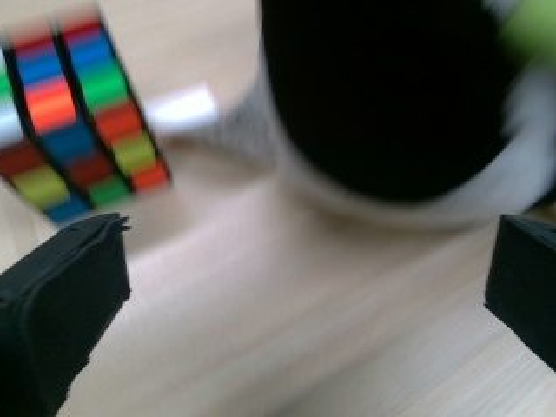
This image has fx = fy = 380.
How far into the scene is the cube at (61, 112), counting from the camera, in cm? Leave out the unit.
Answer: 12.5
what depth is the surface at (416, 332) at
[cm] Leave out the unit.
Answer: 14.2
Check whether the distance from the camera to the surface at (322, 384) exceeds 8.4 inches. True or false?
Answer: false
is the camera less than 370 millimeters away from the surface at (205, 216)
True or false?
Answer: true
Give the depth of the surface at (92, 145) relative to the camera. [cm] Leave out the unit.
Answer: 13.6
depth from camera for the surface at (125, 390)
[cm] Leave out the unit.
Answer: 13.2
